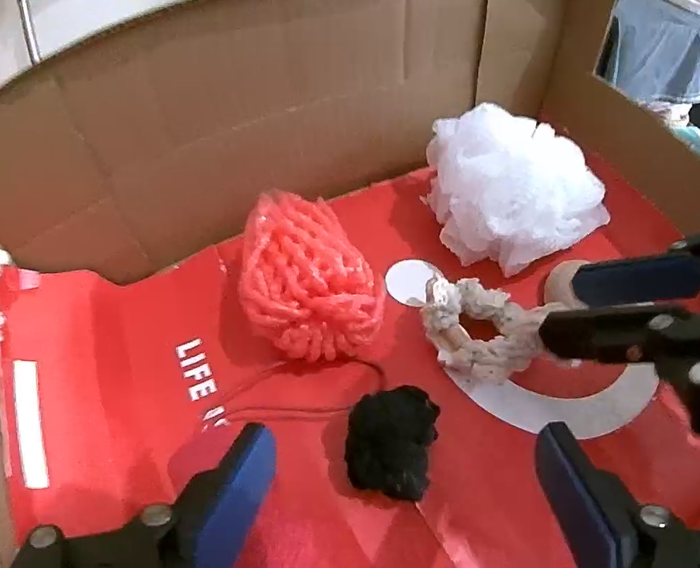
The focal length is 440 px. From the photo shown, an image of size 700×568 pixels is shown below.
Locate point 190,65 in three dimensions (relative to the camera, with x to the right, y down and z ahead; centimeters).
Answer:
(-7.1, -9.5, 16.2)

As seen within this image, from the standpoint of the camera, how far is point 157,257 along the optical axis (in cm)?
22.8

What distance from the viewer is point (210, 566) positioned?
2.73 inches

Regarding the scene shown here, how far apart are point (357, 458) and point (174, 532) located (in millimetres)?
82

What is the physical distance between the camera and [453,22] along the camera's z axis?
19.7cm

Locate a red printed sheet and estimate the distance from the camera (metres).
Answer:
(121, 413), 0.171 metres

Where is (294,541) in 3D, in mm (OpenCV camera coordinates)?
(-25, 100, 147)

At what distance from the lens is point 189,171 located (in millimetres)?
201

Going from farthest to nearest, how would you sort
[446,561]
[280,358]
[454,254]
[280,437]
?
[454,254], [280,358], [280,437], [446,561]

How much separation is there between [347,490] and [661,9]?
1041mm

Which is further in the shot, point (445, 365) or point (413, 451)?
point (445, 365)

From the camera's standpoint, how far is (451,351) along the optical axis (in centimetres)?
17.9

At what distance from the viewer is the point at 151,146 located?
18.1 centimetres

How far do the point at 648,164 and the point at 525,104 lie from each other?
0.307ft

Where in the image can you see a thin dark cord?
(307,413)

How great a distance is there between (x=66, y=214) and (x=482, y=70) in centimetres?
24.1

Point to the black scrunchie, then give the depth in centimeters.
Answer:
(391, 449), 13.8 centimeters

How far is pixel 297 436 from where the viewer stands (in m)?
0.174

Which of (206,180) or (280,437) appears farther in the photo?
(206,180)

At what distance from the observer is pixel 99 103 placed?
15.2 centimetres
